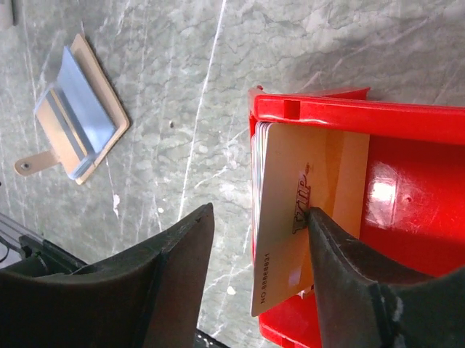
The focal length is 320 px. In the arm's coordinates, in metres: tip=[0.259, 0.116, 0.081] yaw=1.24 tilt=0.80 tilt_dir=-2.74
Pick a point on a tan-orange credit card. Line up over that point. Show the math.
Tan-orange credit card: pixel (309, 159)
Spot straight below the gripper: (325, 174)
Offset right in the image ≈ 0.021 m (measured parallel to the ground, though from here the point appears left of the landing spot)
Offset up in the image ≈ 0.027 m
Image right, in the arm's axes = (cos(yaw), sin(yaw)) = (cos(1.24), sin(1.24)) = (0.325, 0.946)
Image up, in the arm's axes = (-sin(yaw), cos(yaw)) = (-0.946, 0.325)
Move = offset right · image right + offset up · image up = 0.021 · (0.325, 0.946) + 0.027 · (-0.946, 0.325) = (-0.019, 0.029) m
Goal = tip + move = (0.259, 0.116) + (-0.019, 0.029) = (0.240, 0.145) m
Distance to move = √((-0.019)² + 0.029²) = 0.035 m
Lined up to begin with (within 0.02 m)? 0.035 ≥ 0.02, so no
